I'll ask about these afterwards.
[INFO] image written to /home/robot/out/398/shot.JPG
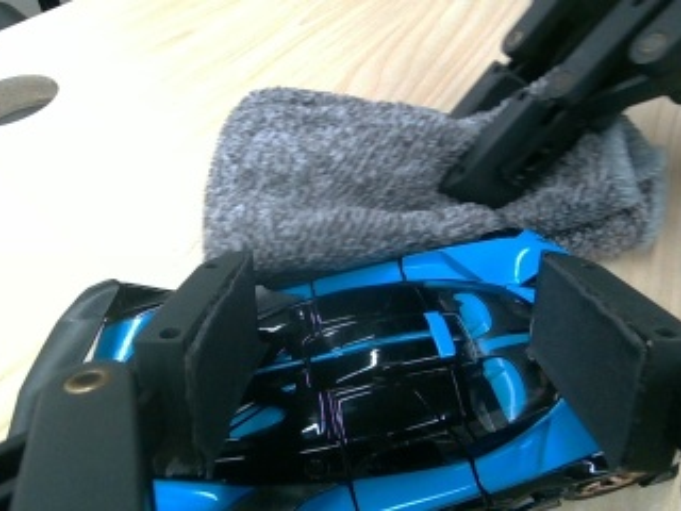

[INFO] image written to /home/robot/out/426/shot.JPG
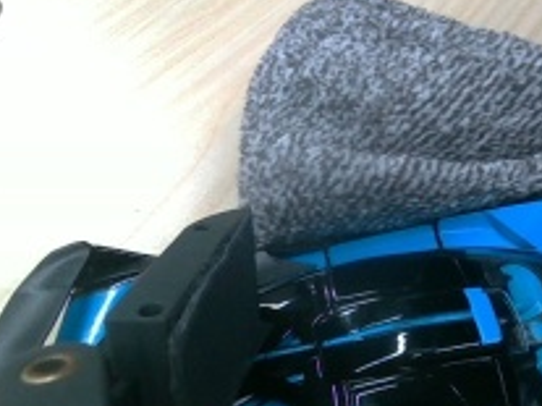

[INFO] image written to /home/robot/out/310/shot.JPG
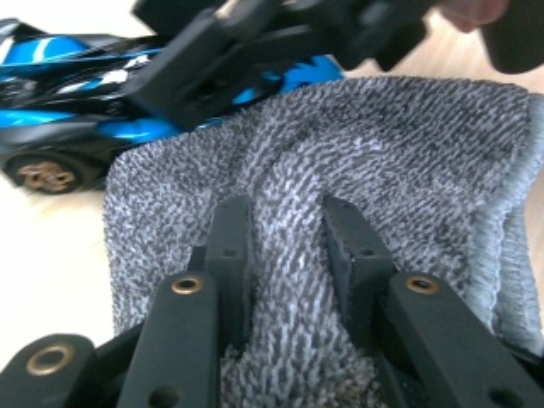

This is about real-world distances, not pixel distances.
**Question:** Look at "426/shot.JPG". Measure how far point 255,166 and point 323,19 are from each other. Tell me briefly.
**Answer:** Straight line: 0.045 meters.

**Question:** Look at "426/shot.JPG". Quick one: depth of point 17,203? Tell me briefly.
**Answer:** Point 17,203 sits about 0.186 meters away.

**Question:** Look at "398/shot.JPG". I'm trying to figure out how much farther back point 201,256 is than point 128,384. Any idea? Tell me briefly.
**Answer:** That's about 0.103 meters.

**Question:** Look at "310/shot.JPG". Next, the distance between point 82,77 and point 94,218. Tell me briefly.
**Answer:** I get 0.052 meters.

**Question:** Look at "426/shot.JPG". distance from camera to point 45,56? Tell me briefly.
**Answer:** I'd estimate 0.239 meters.

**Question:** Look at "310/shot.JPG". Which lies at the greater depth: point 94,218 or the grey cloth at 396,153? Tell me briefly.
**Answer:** Point 94,218.

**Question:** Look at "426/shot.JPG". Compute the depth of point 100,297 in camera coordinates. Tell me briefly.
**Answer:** Looks like 0.105 meters.

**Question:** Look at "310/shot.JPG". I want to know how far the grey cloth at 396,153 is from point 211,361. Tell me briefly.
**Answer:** Close to 0.070 meters.

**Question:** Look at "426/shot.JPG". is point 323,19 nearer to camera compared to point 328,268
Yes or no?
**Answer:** No.

